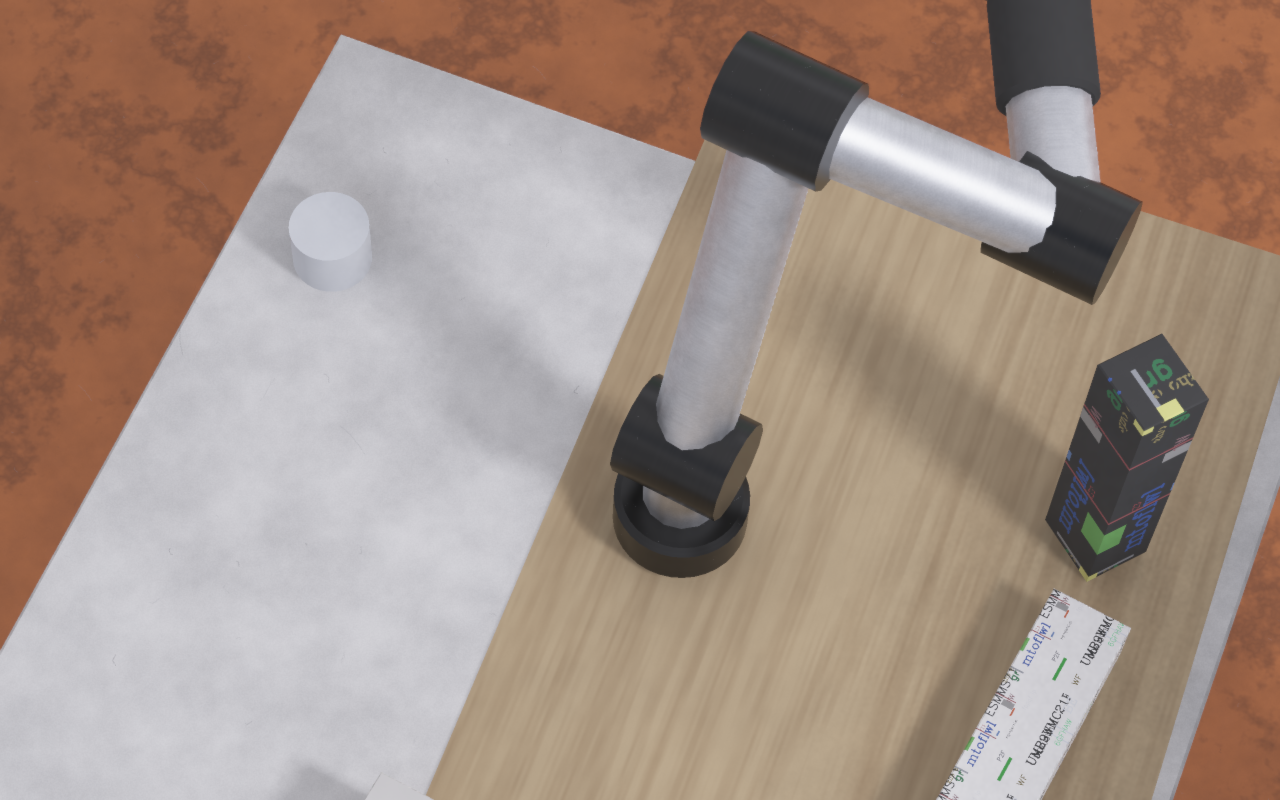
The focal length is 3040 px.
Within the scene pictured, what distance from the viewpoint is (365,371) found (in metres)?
1.79

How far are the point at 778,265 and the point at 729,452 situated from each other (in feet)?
0.42

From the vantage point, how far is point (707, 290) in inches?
61.83

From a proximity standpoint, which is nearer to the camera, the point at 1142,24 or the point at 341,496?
the point at 341,496

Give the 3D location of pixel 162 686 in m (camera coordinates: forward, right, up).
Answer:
(1.694, -0.266, -0.160)

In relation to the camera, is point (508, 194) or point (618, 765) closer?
point (618, 765)

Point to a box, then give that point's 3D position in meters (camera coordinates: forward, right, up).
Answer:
(1125,456), at (1.612, 0.257, -0.030)

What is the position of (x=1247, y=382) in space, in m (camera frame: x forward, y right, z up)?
(1.806, 0.361, 0.010)

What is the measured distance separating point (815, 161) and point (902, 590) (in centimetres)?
34.5

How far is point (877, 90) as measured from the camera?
2963mm

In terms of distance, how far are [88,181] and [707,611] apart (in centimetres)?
133.1

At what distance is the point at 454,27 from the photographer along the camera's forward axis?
117.45 inches

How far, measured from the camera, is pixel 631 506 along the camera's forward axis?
171.6 cm

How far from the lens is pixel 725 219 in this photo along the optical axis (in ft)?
5.05

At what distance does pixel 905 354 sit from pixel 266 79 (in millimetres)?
1284

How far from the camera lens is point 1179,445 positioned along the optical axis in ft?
5.33

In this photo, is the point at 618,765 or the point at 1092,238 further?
the point at 618,765

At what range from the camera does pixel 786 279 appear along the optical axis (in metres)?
1.83
